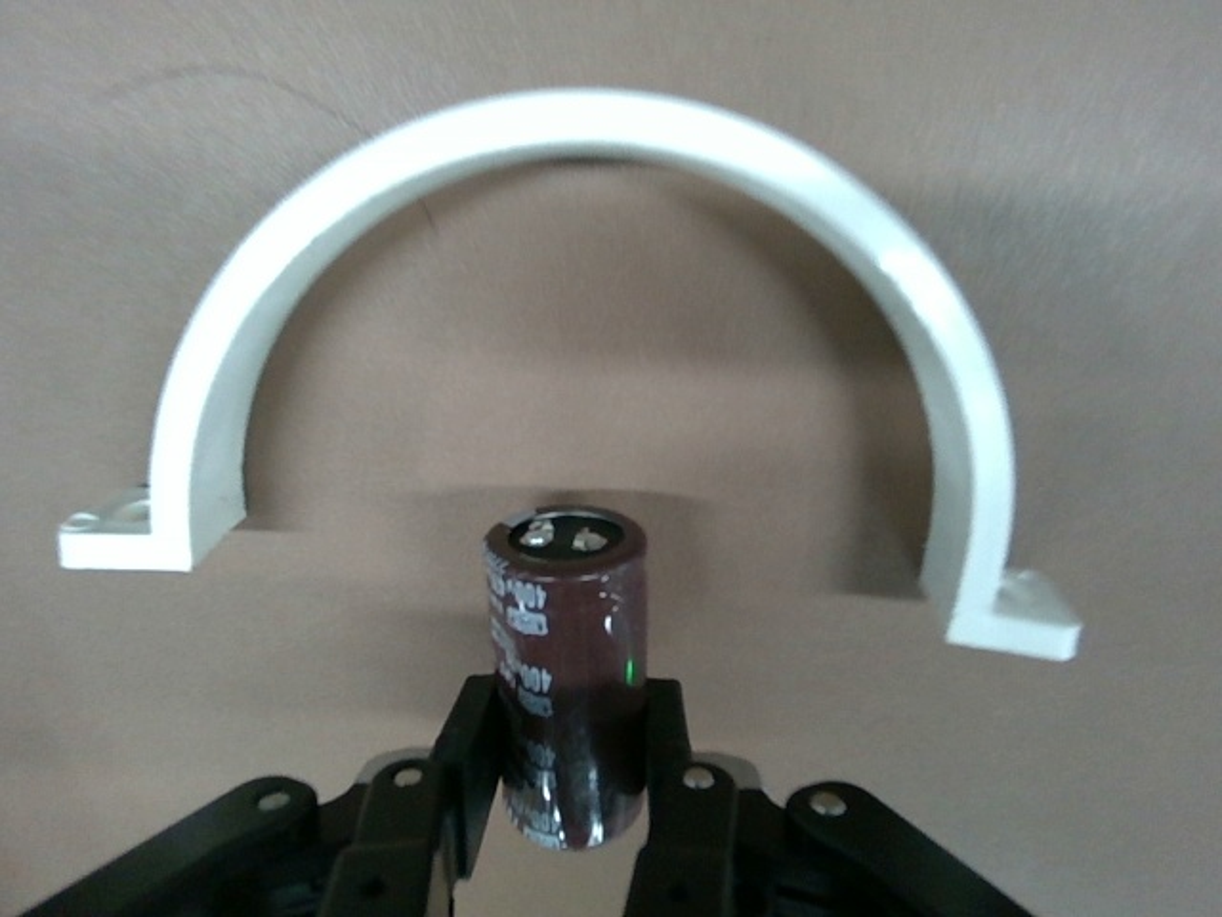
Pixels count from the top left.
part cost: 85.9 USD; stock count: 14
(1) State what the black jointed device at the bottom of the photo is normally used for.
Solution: Gripping and holding objects
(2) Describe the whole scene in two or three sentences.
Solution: A black two-fingered gripper holds a dark reddish-brown cylindrical capacitor with pale printed markings and two metal terminals on top. Beyond it is a large white arch-shaped bracket with a flat foot at each end. The background is a plain brownish surface with soft shadows.
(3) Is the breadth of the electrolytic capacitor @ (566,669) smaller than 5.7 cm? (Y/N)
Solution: Y
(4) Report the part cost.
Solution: The part cost is 85.9 USD.
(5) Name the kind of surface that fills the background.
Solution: A plain brownish surface
